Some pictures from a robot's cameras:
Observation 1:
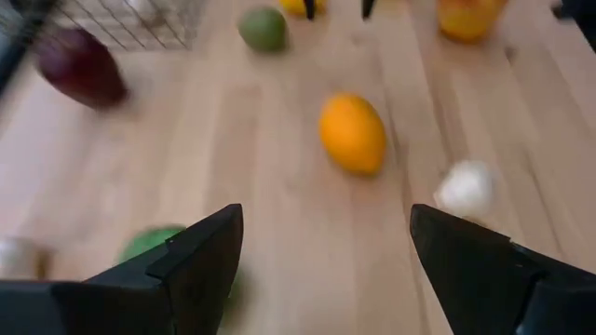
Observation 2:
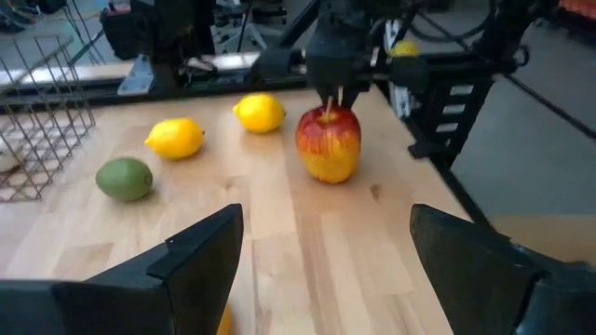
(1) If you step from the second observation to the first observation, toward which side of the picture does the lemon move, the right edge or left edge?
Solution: right edge
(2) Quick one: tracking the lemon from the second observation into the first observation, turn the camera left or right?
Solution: right
